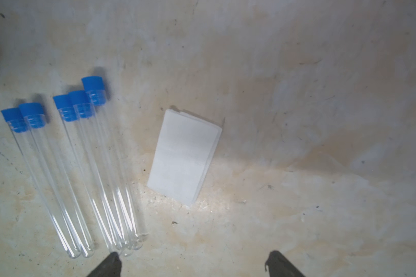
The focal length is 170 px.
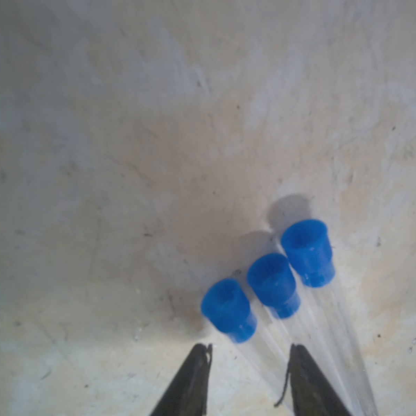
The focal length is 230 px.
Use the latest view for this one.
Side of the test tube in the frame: right.
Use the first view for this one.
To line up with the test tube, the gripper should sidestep left.
